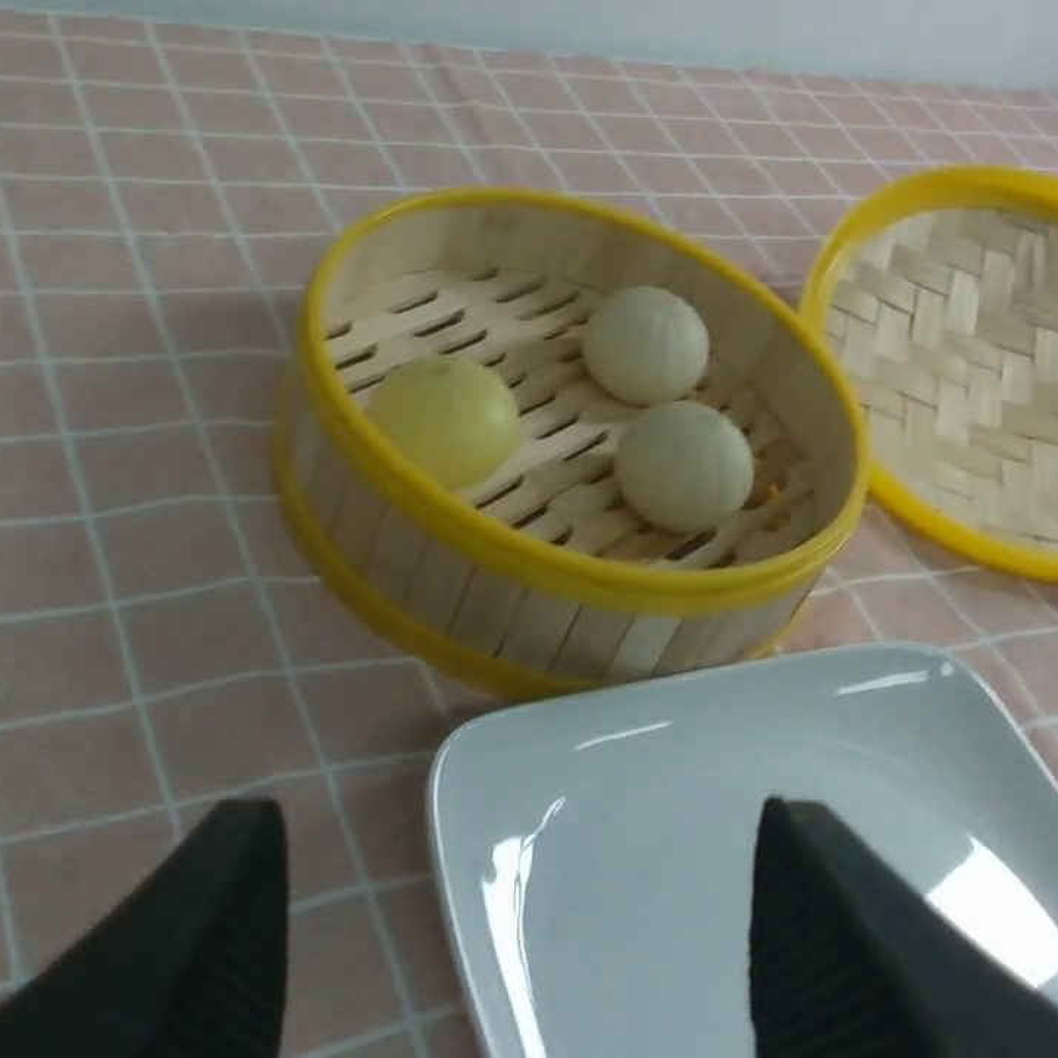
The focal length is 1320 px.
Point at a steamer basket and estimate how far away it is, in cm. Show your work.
Pixel: (510, 575)
Edges: (300, 334), (821, 573)
Size in pixels = sqrt((821 - 300)**2 + (573 - 334)**2) = 573 px
Actual size ~ 19.5 cm
Depth = focal length * actual size / size in pixels = 1320 * 19.5 / 573 = 44.9 cm
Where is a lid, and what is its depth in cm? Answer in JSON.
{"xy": [1026, 328], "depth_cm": 65.8}
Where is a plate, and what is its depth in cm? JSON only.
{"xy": [601, 788], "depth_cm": 42.6}
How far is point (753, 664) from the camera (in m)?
0.465
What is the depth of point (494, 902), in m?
0.388
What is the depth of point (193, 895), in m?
0.095
